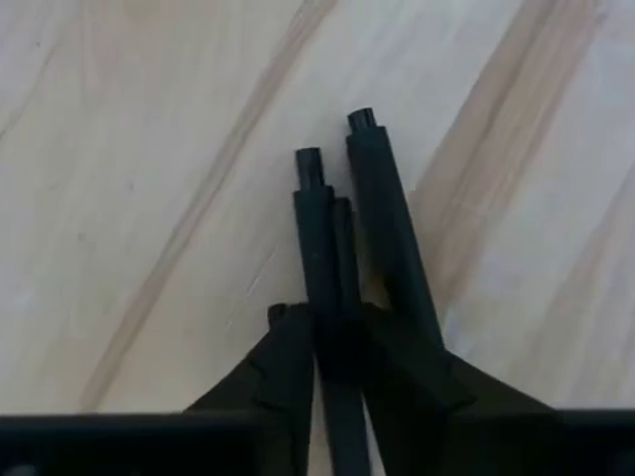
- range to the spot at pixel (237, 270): 3.4 inches
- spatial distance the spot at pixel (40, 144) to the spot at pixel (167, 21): 1.4 inches
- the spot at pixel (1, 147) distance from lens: 3.2 inches
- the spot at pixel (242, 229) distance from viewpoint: 3.4 inches
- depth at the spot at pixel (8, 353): 3.3 inches
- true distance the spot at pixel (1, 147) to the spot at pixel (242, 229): 2.0 inches
